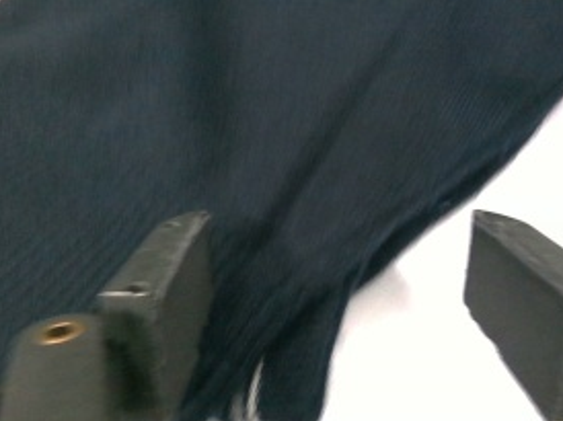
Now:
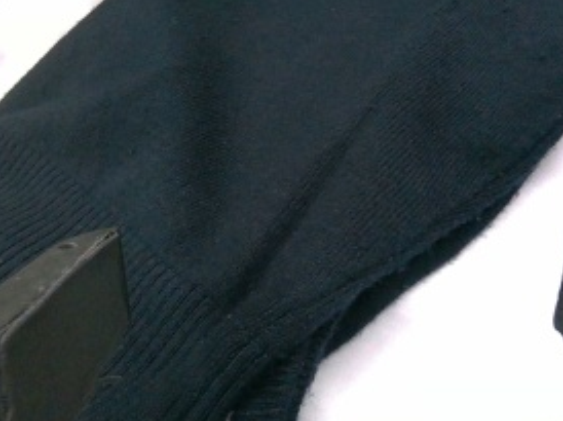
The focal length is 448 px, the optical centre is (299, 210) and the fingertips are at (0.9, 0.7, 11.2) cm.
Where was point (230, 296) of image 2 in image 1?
[257, 232]
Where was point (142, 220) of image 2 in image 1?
[148, 158]
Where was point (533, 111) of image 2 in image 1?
[562, 41]
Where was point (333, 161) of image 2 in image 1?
[357, 92]
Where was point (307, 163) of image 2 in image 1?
[327, 94]
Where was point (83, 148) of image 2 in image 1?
[71, 80]
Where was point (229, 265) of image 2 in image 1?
[251, 203]
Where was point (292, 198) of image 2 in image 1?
[314, 132]
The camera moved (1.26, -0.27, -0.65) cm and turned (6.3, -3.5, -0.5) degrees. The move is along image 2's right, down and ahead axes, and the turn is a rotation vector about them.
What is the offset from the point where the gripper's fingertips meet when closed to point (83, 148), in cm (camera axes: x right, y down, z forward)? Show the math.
In image 1: (71, 80)
Lens distortion: small
Corrected for the turn = (71, 80) rotated by (-6.3, 3.5, 0.5) degrees = (110, 133)
Shift in x = 110 − 83 = 27 px
Pixels from centre = 110 − 299 = -189 px
Depth = (focal length × move right − pixels from centre × move ahead) / shift = (448 × 1.26 − (-189) × (-0.65)) / 27 = (564.48 − 122.85) / 27 = 441.63 / 27 = 16.4 cm
Right of the camera = (x − centre x) × depth / focal length = (83 − 299) × 16.4 / 448 = -7.9 cm
Down from the camera = (y − centre y) × depth / focal length = (148 − 210) × 16.4 / 448 = -2.3 cm
Offset = (right, down, depth) − fingertips = (-7.9, -2.3, 16.4) − (0.9, 0.7, 11.2) = (-8.8, -3.0, 5.2) cm
Between the fingers? no
